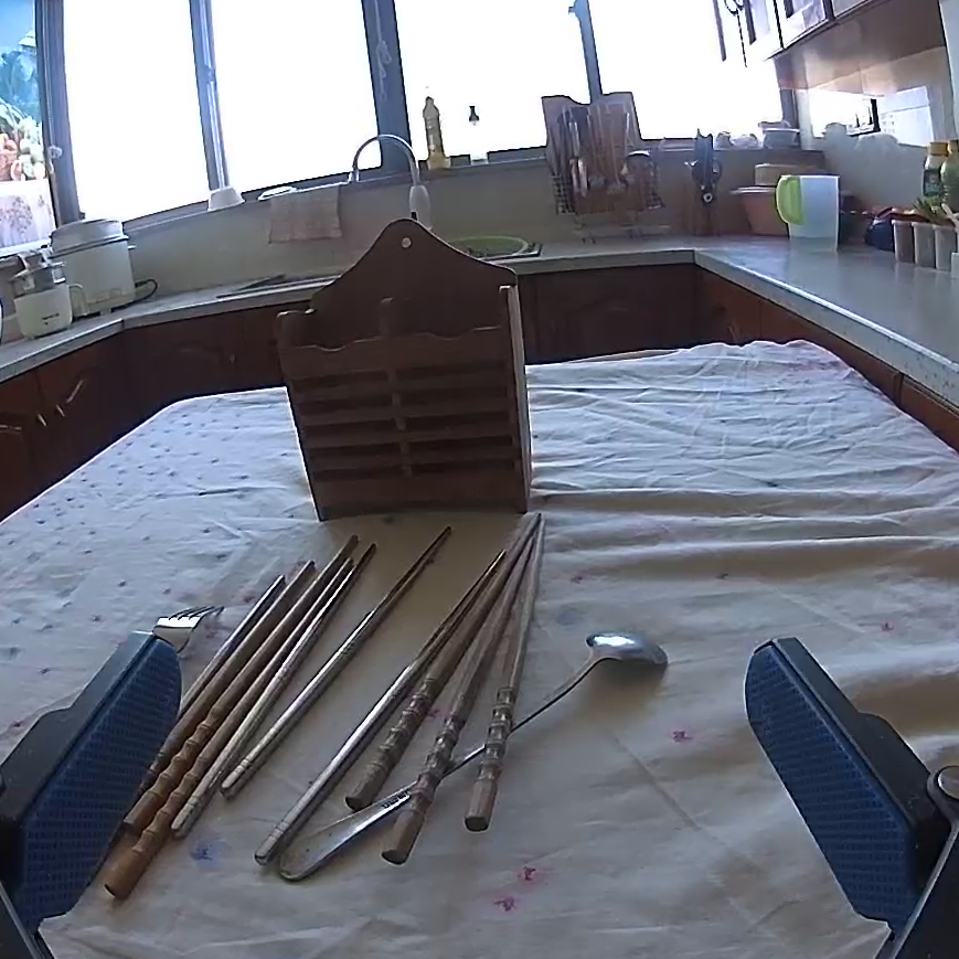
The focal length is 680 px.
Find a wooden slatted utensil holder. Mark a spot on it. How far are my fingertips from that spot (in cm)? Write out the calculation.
Where the fingertips would meet: at (464, 630), depth ≈ 12.9 cm
Wooden slatted utensil holder: at (413, 414), depth ≈ 41.1 cm
Forward = object depth − fingertip depth = 41.1 − 12.9 = 28.2 cm
Right of the fingertips ≈ -2.9 cm
Down from the fingertips ≈ -5.3 cm
Distance = √(forward² + right² + down²) = √(28.2² + (-2.9)² + (-5.3)²) = 28.8 cm
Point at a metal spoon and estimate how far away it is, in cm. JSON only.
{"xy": [625, 651], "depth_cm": 27.0}
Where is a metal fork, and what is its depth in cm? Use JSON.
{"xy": [187, 626], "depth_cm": 32.2}
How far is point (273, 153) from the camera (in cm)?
213.4
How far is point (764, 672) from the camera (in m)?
0.100
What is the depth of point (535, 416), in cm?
58.5
